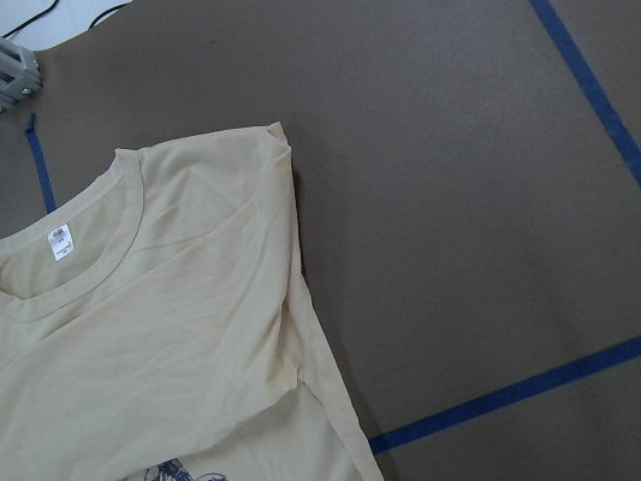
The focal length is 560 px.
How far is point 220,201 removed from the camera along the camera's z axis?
0.41 metres

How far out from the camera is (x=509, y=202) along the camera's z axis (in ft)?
1.14

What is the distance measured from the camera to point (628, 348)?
1.033 ft

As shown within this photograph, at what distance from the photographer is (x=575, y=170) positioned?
1.108 feet

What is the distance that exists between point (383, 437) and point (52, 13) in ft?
1.99

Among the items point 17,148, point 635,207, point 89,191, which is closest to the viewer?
point 635,207

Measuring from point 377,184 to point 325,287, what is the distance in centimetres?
7.8

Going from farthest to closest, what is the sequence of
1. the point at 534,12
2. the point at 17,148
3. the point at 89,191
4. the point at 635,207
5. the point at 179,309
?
the point at 17,148
the point at 89,191
the point at 179,309
the point at 534,12
the point at 635,207

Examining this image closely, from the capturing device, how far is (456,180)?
1.178 ft

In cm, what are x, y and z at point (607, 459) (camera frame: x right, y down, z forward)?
(15.7, 12.0, 30.9)

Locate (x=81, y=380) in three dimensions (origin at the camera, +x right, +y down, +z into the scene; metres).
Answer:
(-0.182, 0.107, 0.419)

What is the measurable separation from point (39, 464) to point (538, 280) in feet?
1.25

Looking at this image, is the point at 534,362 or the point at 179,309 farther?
the point at 179,309

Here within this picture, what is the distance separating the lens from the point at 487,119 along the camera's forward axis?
35.9cm

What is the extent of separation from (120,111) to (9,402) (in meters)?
0.25

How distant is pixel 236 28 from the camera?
1.414 ft

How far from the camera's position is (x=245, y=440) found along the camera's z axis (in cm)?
37.2

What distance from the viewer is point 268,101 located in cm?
41.2

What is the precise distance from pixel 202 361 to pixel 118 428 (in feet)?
0.27

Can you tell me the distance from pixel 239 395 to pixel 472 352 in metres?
0.15

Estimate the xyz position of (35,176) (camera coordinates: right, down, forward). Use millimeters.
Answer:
(-246, -56, 473)

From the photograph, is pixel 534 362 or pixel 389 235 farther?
pixel 389 235

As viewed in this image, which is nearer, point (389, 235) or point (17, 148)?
point (389, 235)
